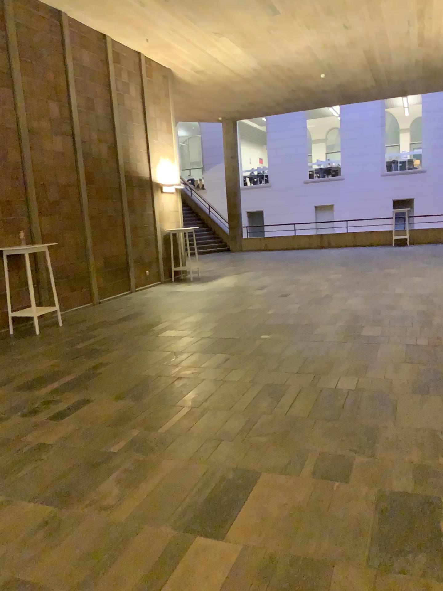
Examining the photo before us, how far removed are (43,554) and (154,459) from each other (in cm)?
87

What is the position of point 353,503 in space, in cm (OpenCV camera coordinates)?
(64, 103, 236)

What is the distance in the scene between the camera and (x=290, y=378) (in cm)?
414

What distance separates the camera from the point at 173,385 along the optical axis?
416cm

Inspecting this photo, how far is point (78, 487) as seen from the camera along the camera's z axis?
265 cm

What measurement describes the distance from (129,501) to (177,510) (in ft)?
0.90

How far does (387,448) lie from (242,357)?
2092 mm

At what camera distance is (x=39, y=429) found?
11.3ft

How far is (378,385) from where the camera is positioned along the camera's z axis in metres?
3.83

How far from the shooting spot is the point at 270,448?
9.72 feet

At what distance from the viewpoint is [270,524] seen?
224 centimetres

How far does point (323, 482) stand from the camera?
8.38 feet

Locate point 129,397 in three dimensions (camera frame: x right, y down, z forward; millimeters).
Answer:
(-738, 873, 3963)

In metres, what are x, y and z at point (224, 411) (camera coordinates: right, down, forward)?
(0.02, 0.88, 3.56)

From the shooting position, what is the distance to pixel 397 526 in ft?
7.15

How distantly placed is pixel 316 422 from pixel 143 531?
144 centimetres
